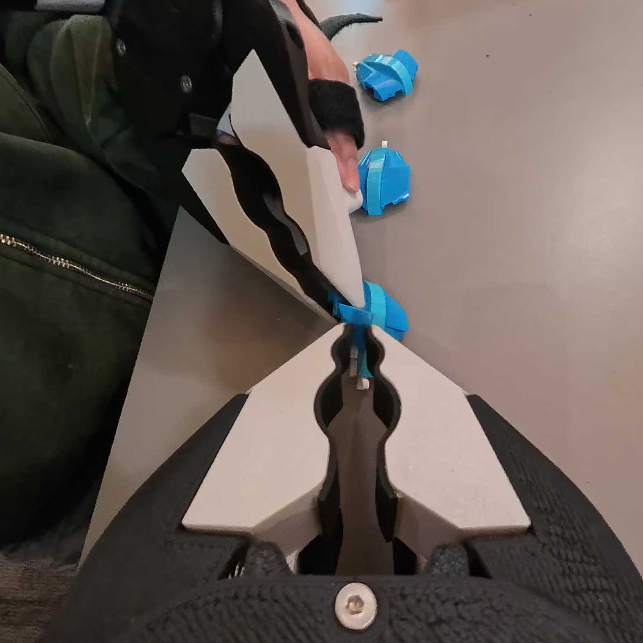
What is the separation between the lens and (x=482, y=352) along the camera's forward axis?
15.9 cm

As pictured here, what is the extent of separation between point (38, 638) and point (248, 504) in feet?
4.164

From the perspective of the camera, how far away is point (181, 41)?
15.9 centimetres

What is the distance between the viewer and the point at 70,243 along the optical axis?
0.250 m

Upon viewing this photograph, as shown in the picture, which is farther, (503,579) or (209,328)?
(209,328)

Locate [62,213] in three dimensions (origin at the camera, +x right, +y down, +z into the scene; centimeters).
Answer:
(-15.7, -6.3, 24.8)

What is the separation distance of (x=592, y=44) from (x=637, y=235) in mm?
160

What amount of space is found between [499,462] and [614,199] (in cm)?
18.4

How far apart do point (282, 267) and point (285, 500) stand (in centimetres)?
11.4

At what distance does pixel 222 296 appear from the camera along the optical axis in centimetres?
22.4

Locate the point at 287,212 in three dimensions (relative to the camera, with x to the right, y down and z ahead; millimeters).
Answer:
(-13, -43, 154)

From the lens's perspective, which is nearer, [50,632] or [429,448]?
[50,632]

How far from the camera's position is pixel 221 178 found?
0.566 ft

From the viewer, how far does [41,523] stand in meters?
0.299

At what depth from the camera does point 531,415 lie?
139mm

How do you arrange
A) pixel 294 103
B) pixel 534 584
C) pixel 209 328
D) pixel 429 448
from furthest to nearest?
pixel 209 328
pixel 294 103
pixel 429 448
pixel 534 584

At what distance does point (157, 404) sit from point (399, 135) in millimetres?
226

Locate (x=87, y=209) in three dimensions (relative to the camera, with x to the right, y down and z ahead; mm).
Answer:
(-150, -70, 260)

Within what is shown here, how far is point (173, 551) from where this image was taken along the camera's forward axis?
2.35 inches

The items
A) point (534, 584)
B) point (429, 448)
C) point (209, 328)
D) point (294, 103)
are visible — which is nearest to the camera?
point (534, 584)

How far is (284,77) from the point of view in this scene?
0.141 meters

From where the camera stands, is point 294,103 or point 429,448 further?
point 294,103

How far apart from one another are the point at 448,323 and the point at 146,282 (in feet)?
0.738
